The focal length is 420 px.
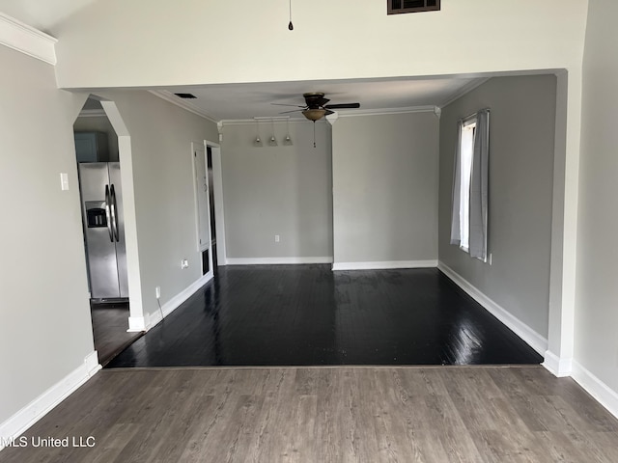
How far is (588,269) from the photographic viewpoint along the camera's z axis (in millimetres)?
2734

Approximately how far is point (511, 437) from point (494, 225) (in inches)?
92.5

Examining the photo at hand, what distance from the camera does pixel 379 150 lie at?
6.33 meters

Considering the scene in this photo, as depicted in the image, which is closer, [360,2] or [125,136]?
[360,2]

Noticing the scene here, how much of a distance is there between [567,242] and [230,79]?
2.57m

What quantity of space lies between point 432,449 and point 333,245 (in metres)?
4.54

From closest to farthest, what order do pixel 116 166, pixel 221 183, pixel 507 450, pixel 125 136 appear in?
pixel 507 450 → pixel 125 136 → pixel 116 166 → pixel 221 183

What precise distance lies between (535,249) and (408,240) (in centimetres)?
315

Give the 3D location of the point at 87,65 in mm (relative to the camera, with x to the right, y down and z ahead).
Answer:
(-1524, -1146, 2857)

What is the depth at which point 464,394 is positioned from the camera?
2.74m

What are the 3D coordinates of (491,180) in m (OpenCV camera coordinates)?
(1.85, -0.52, 4.22)

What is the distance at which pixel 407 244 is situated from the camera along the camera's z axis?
654 cm

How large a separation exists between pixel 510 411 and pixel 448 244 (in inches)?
143

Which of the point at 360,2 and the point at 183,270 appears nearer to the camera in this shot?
the point at 360,2

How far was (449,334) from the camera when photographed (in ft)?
12.5

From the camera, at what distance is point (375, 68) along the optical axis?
2771 millimetres

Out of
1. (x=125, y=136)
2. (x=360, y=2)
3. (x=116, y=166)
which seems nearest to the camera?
(x=360, y=2)

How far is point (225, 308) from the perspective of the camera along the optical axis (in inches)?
189

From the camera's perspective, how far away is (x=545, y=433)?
7.62 feet

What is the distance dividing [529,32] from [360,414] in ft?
8.71

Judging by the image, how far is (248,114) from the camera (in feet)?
20.5

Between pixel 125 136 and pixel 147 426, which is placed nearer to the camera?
pixel 147 426

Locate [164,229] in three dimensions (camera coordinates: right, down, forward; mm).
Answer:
(-1590, -27, 4574)
